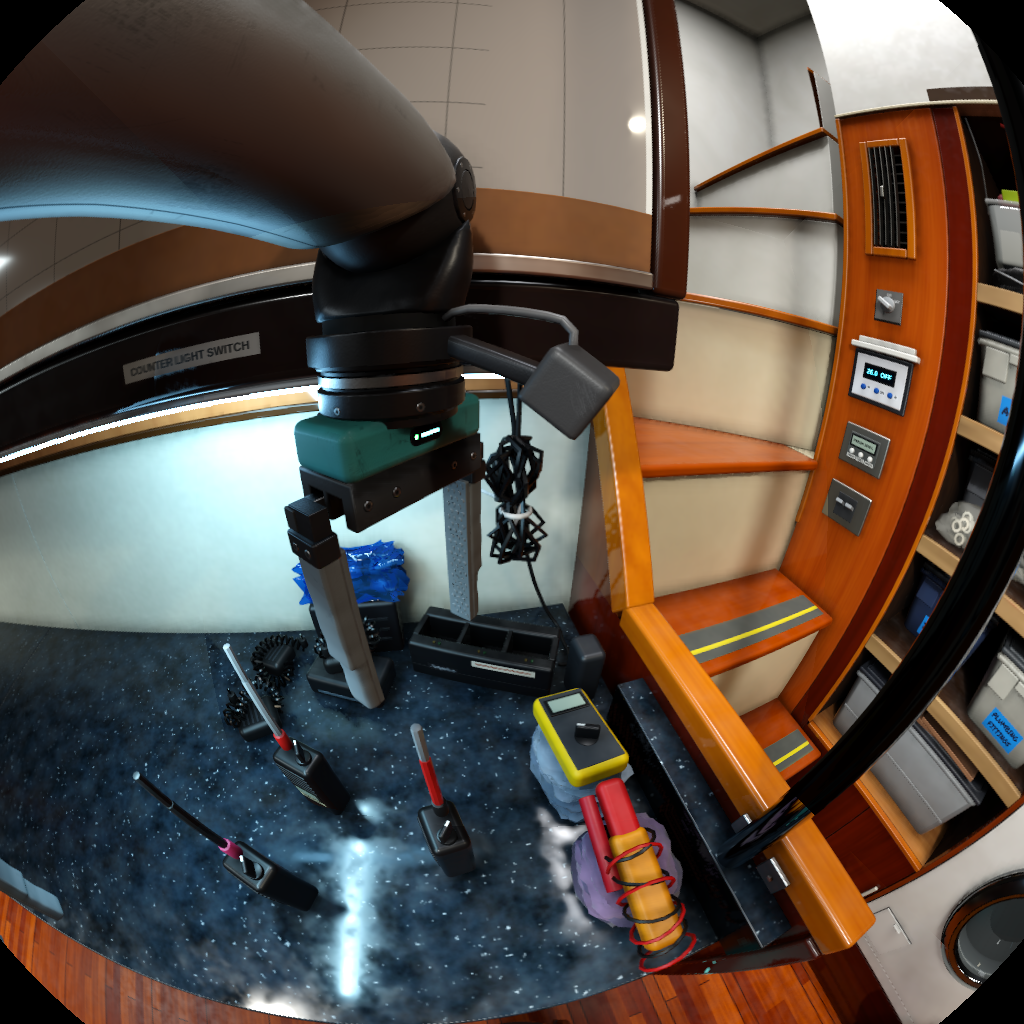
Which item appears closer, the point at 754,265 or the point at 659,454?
the point at 659,454

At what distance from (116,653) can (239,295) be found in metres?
0.761

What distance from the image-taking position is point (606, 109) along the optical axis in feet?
0.478

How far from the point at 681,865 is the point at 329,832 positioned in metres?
0.381

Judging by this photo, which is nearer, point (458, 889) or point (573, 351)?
point (573, 351)

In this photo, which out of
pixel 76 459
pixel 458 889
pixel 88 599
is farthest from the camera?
pixel 88 599

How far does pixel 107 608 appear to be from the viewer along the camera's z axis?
47.7 centimetres

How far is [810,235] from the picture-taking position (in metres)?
0.616

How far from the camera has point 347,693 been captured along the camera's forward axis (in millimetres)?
468

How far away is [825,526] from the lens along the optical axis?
700mm

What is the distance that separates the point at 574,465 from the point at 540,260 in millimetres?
412

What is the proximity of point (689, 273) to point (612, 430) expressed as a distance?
0.817 metres

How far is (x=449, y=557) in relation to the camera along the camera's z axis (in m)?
0.246

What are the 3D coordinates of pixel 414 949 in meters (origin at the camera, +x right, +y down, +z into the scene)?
(-0.091, 0.409, 0.205)

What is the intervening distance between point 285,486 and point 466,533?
38.8 centimetres

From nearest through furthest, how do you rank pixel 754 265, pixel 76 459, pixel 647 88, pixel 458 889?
pixel 647 88 → pixel 458 889 → pixel 76 459 → pixel 754 265

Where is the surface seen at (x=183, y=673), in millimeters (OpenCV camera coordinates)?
(-535, 263, 463)

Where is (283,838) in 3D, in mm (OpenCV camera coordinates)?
(-253, 361, 288)

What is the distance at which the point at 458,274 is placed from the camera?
129mm

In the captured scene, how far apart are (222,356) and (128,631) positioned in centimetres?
75.9

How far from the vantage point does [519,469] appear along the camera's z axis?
27.0cm

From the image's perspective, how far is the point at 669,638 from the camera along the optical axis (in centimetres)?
42.6

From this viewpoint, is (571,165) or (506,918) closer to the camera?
(571,165)
